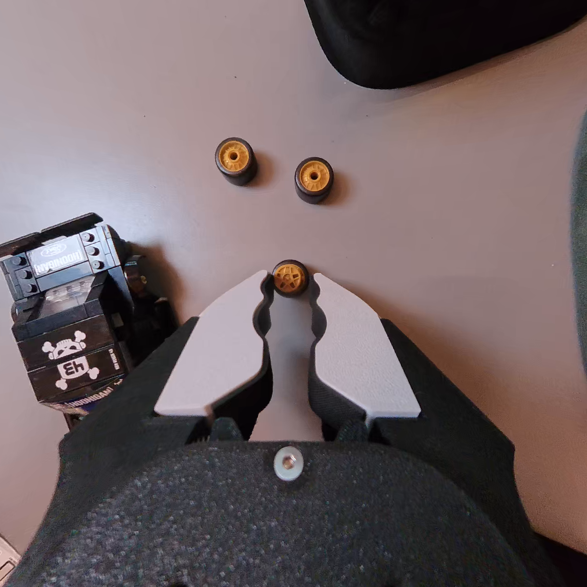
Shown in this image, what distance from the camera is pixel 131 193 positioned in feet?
0.532

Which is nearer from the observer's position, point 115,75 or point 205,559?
point 205,559

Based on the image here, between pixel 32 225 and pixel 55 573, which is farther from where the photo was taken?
pixel 32 225

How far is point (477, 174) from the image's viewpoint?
0.159m

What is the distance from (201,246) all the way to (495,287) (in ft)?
0.639

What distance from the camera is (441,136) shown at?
0.518 ft

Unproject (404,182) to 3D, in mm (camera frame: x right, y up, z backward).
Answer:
(72, 72, -160)

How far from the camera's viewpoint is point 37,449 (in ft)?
0.554

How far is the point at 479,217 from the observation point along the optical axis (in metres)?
0.160

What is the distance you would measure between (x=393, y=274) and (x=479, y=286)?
5.7 cm

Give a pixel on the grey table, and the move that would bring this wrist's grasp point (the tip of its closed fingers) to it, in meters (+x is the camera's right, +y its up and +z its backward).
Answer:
(127, 111), offset (-0.107, 0.109, -0.016)

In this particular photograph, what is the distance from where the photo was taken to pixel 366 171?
0.160m

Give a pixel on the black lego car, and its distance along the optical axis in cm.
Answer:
(68,320), 12.6 cm

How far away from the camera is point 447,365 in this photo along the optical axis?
0.537ft

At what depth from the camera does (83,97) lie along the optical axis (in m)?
0.160

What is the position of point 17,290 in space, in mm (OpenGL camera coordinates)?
(-155, 2, -138)

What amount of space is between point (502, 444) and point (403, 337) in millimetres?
139

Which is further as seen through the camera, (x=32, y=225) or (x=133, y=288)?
(x=32, y=225)

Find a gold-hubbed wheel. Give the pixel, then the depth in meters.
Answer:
[289,278], 0.144 meters

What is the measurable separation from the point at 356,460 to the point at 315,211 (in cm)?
14.2
